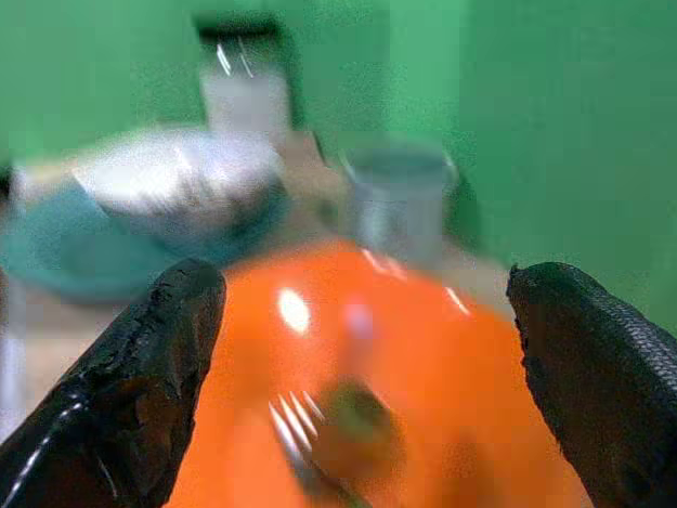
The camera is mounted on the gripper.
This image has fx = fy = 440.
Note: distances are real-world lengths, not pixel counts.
Query: Please give distance of the spot at (357, 429) from the spot at (636, 464).
Result: about 16.3cm
Query: Is the spot at (636, 464) more distant from the camera than 10cm? Write 1 for yes and 0 for no.
Result: 0
Query: What is the depth value of the spot at (463, 200)?
Result: about 33.9cm
Query: How far back from the lens is the spot at (519, 301)?
Result: about 9.6cm
